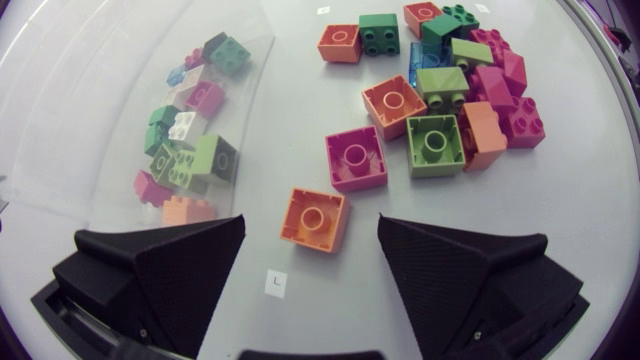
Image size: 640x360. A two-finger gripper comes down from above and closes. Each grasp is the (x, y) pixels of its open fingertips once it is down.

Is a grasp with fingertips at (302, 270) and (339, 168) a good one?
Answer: No

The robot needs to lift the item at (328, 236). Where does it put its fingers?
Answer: [[281, 212], [364, 231]]

